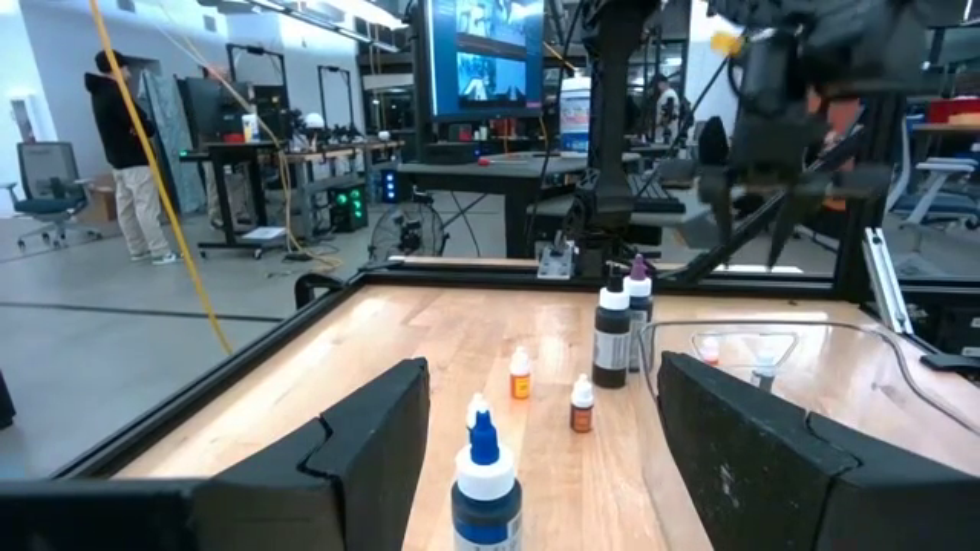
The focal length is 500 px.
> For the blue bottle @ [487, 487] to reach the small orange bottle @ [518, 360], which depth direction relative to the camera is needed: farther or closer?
farther
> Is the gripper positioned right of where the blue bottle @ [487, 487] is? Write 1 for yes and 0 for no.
1
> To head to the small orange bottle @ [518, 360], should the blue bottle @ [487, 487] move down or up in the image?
up
